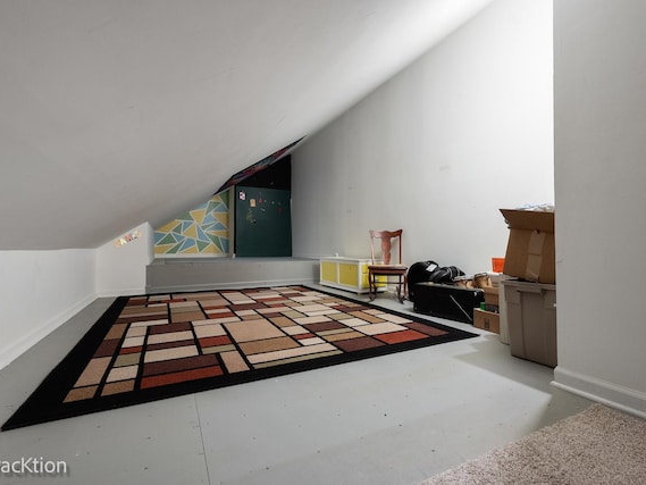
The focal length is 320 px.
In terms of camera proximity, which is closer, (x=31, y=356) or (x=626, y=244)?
(x=626, y=244)

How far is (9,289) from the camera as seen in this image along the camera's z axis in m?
1.85

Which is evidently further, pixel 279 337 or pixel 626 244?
pixel 279 337

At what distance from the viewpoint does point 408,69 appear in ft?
13.7

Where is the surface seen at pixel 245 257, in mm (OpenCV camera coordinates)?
(-1764, 340, 7477)

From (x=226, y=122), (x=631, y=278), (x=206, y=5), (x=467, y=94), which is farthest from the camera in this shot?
(x=467, y=94)

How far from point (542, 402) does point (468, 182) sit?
2.45 meters

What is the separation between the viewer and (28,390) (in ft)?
4.97

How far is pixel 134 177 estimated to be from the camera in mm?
1863

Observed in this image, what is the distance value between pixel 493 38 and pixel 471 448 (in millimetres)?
3599

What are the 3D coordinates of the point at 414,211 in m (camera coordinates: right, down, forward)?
(1.16, -0.38, 4.05)

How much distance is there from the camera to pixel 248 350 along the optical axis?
2.05 metres

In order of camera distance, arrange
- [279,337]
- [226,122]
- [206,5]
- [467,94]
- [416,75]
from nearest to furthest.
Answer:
[206,5] → [226,122] → [279,337] → [467,94] → [416,75]

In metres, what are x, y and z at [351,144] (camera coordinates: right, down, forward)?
(0.48, -1.64, 5.44)

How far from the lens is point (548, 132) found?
267cm

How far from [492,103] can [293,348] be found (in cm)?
296

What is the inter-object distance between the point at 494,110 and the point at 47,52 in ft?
11.3

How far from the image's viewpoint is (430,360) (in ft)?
6.16

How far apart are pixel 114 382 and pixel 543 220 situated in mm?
2418

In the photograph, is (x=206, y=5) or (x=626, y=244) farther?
(x=626, y=244)

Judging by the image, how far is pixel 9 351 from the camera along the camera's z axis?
6.09ft

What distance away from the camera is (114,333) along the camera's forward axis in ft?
8.10

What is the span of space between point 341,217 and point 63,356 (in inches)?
171
